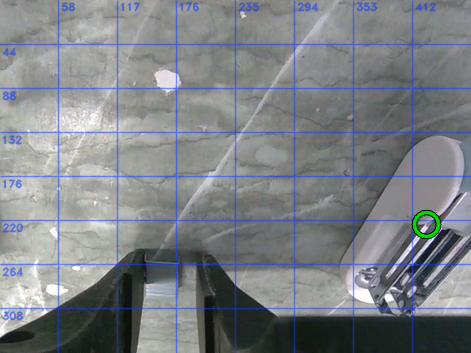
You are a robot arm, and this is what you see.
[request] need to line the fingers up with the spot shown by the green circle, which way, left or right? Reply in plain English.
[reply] The spot shown by the green circle lies to the gripper's right.
